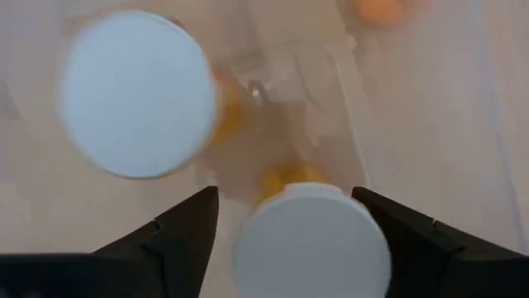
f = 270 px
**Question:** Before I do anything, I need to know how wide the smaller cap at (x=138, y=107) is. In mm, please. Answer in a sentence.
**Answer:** The smaller cap at (x=138, y=107) is approximately 43 millimetres in width.

